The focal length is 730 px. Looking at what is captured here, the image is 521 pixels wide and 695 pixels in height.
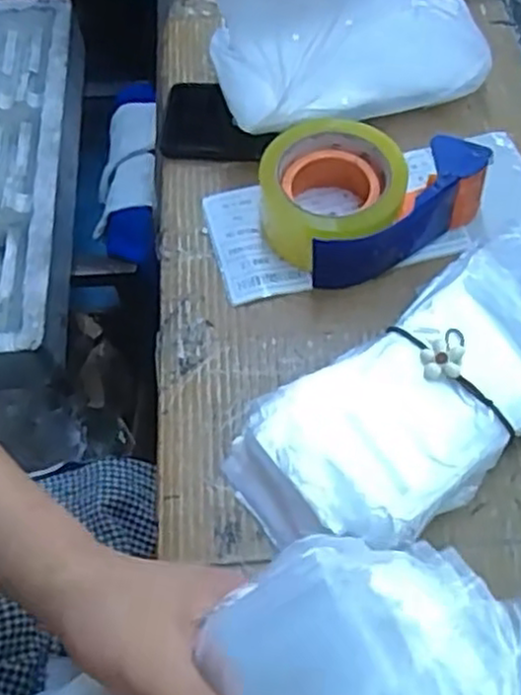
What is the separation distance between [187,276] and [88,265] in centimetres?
37.6

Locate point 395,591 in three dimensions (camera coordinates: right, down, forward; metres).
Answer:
(0.050, 0.088, 0.271)

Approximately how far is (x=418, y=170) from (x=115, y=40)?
80.7cm

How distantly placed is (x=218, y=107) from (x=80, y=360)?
55.5 centimetres

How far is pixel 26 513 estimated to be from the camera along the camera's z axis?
35.0 centimetres

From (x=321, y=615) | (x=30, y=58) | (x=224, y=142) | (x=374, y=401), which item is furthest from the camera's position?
(x=30, y=58)

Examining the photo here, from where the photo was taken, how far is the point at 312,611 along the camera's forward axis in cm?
27.7

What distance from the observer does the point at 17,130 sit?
90.4 centimetres

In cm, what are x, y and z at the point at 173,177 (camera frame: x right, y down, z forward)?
(-6.8, -13.7, 57.9)

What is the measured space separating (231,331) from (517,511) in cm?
21.7

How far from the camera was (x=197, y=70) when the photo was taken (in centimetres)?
62.9

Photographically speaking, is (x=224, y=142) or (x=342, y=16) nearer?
(x=342, y=16)

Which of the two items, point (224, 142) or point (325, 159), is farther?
point (224, 142)

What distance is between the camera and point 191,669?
300 millimetres

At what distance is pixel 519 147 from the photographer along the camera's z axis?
22.70 inches

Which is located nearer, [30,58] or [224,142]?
[224,142]

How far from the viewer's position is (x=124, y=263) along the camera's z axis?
0.870m

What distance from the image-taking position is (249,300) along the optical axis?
1.704 feet

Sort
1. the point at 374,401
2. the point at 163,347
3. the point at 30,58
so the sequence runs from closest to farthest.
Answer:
the point at 374,401, the point at 163,347, the point at 30,58

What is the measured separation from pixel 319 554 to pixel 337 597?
2.2 centimetres

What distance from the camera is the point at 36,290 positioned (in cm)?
74.6

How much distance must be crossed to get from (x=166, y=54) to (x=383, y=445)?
42.7cm

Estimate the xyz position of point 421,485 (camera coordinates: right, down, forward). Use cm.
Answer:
(9.1, 7.5, 41.0)
